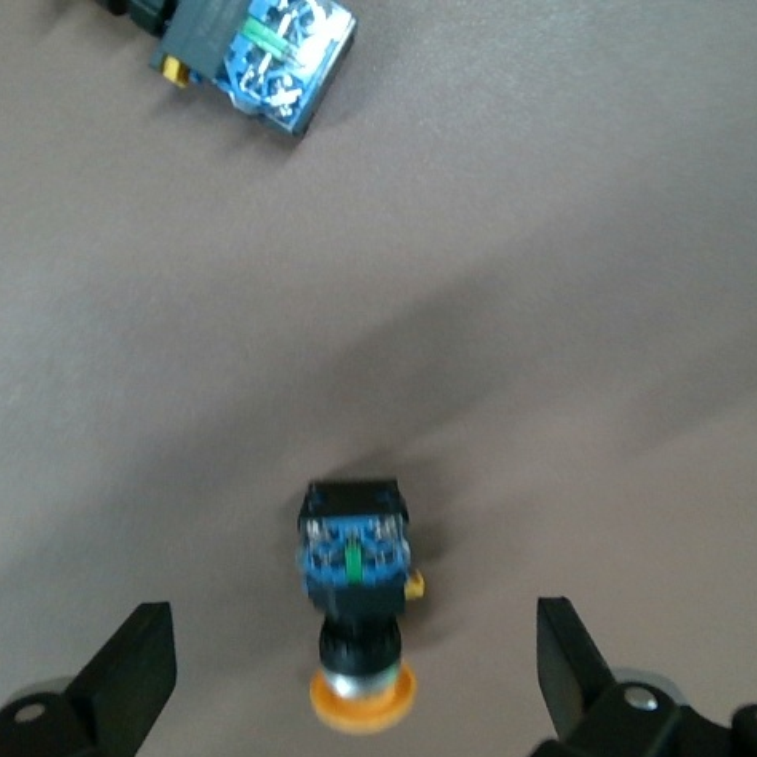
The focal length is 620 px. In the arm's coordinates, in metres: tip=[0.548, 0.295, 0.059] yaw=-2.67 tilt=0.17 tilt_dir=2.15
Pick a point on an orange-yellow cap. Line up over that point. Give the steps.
Orange-yellow cap: pixel (363, 706)
Spot straight below the gripper: (359, 540)
Error right in the image ≈ 0.000 m
Error up in the image ≈ -0.063 m
Image right, in the arm's axes = (cos(yaw), sin(yaw)) = (cos(-2.67), sin(-2.67)) = (-0.891, -0.454)
Image up, in the arm's axes = (-sin(yaw), cos(yaw)) = (0.454, -0.891)
Move = error right · image right + error up · image up = 0.000 · (-0.891, -0.454) + (-0.063) · (0.454, -0.891) = (-0.029, 0.056) m
Target = tip + move = (0.548, 0.295) + (-0.029, 0.056) = (0.519, 0.351) m
Length of the move = √((-0.029)² + 0.056²) = 0.063 m
Lined up already (within 0.02 m)? 0.063 ≥ 0.02, so no
